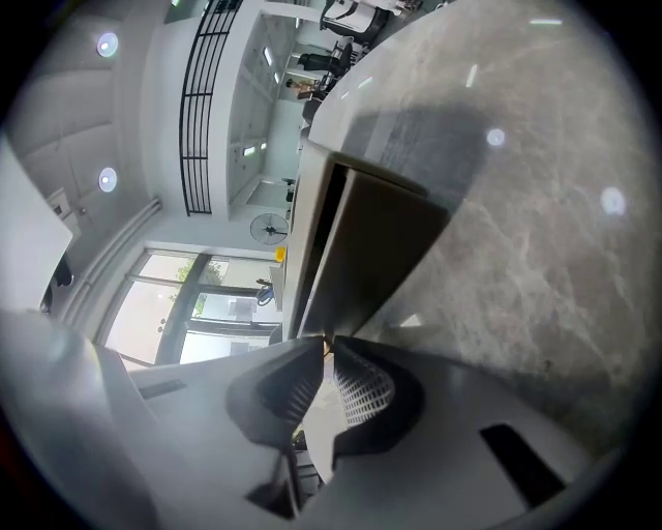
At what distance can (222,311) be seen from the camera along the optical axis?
2332mm

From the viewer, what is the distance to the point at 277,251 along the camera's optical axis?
3.304 m

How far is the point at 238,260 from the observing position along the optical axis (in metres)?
3.260

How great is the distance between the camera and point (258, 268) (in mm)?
3276

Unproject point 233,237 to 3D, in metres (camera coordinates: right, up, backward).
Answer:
(-2.344, 0.572, -3.302)

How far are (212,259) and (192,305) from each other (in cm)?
123.6

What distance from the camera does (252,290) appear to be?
2.815 m

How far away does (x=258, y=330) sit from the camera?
2.321m

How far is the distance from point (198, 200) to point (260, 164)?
386.2 centimetres

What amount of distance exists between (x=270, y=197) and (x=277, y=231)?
3198 mm

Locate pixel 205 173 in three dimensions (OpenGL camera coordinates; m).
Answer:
(-3.044, 2.122, -2.810)

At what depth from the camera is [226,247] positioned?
3.033m

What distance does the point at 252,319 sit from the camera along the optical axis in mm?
2434

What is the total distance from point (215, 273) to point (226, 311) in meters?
0.957

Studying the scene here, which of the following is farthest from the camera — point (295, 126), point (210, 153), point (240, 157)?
point (295, 126)

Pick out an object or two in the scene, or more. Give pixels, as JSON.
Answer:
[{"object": "handle", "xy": [329, 342]}]

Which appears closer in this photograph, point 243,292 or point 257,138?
point 243,292

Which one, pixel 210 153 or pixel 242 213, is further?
pixel 242 213
